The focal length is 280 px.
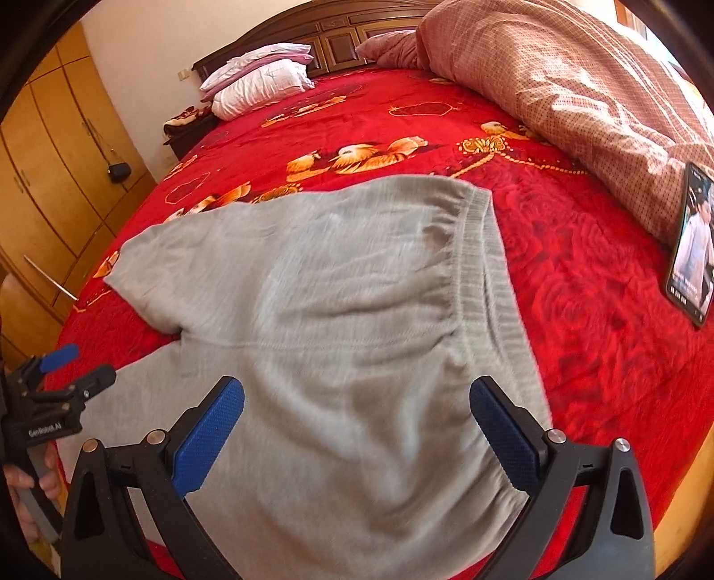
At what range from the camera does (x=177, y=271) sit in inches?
11.12

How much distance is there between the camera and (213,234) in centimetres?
29.7

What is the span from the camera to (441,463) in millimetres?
119

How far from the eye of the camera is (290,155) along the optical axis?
1.419ft

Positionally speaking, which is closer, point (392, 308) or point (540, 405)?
point (540, 405)

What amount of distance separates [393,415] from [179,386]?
170mm

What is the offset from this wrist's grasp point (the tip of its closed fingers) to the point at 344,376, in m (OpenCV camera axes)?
(-0.008, 0.010, 0.033)

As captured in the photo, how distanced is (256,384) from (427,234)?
0.179 meters

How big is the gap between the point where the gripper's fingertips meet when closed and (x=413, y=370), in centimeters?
3.7

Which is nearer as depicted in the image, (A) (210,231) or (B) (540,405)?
(B) (540,405)

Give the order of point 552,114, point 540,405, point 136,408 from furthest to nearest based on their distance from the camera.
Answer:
point 552,114
point 136,408
point 540,405

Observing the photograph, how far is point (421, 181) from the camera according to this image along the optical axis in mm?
245

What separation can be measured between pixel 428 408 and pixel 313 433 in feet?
0.219

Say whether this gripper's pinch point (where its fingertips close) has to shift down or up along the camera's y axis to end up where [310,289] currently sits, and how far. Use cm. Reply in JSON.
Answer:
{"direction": "up", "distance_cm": 4.4}

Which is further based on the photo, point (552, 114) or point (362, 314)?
point (552, 114)

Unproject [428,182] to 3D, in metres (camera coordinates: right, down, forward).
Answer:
(0.069, -0.113, 0.242)

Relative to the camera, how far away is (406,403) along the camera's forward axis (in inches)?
5.57

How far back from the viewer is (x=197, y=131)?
1360mm

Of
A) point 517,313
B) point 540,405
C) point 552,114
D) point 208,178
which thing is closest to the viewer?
point 540,405

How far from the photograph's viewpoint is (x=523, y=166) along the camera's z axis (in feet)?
0.856

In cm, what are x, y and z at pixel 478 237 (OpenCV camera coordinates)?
(9.2, -4.7, 19.1)

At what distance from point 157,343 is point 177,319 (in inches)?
2.20

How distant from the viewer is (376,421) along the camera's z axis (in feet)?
0.464

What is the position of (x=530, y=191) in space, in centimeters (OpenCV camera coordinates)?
(18.4, -11.5, 23.1)

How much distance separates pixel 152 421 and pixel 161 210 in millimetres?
532

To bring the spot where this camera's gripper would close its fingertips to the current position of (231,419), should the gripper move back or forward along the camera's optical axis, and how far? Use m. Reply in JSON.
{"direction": "back", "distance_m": 0.035}

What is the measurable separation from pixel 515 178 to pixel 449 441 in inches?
10.85
